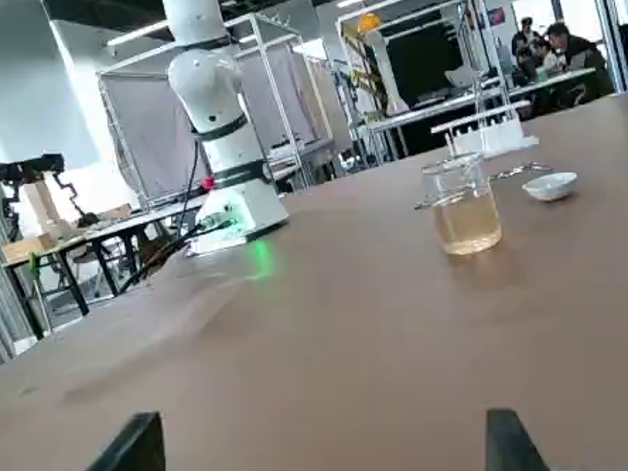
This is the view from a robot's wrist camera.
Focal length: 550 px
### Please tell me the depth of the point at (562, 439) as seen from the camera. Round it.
Depth: 26cm.

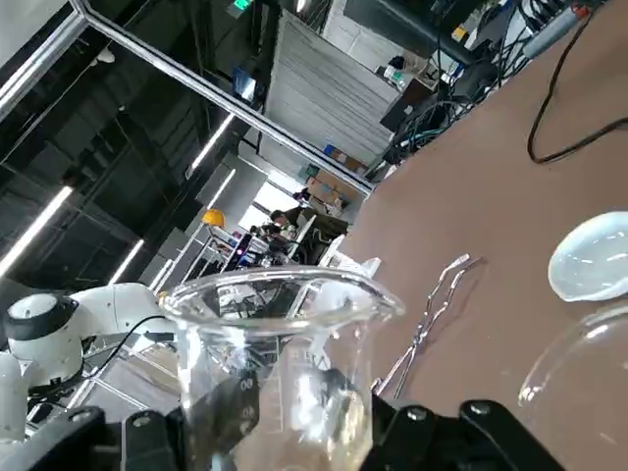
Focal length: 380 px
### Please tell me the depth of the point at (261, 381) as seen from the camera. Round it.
Depth: 10cm.

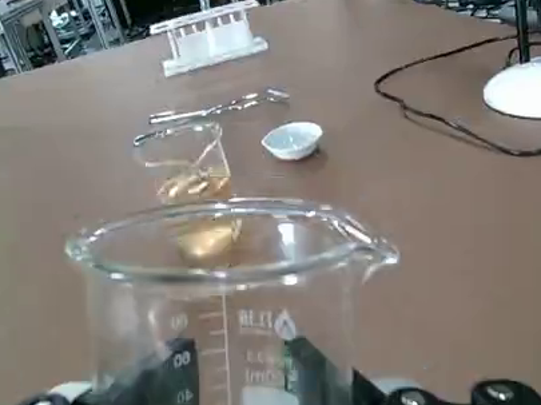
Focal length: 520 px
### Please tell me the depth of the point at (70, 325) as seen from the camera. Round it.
Depth: 42cm.

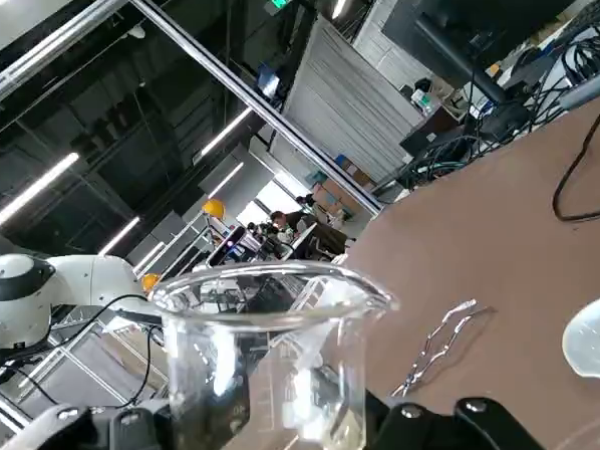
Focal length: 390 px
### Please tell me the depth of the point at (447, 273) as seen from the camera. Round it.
Depth: 55cm.

